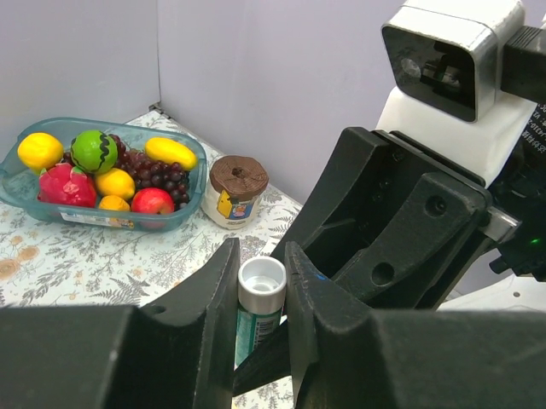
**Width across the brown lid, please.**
about 11 centimeters

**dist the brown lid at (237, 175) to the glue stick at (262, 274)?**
about 55 centimeters

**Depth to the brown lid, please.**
about 67 centimeters

